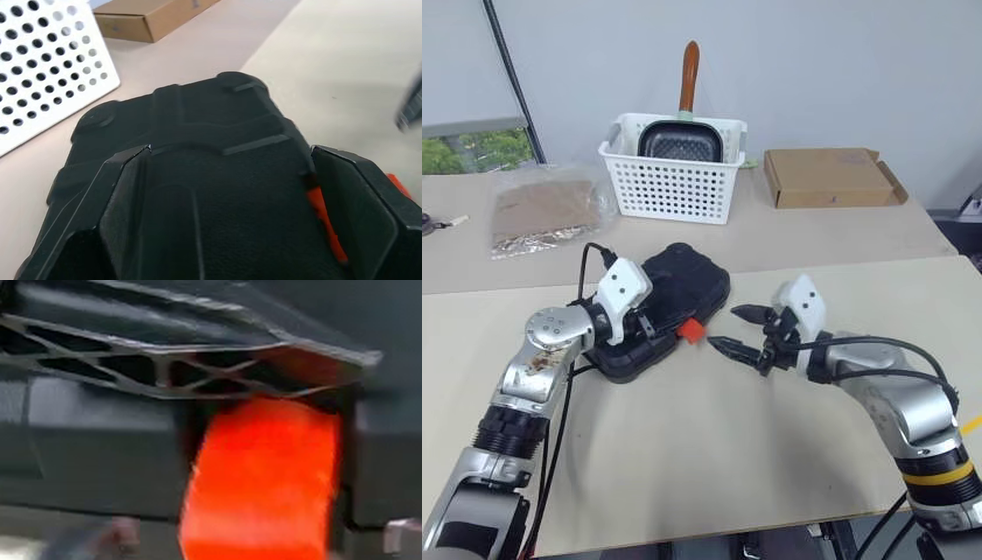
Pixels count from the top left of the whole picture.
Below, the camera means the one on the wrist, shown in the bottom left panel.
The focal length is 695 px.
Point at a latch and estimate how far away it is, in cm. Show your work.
Location: (259, 487)
Opposite edges: (188, 482), (336, 494)
Apparent size = √((336 - 188)² + (494 - 482)²) = 148 px
Physical size ≈ 3.1 cm
Depth = focal length × physical size / apparent size = 695 × 3.1 / 148 = 14.6 cm
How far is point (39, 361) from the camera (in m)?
0.14
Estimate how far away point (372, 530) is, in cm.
15.8
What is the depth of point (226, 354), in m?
0.13
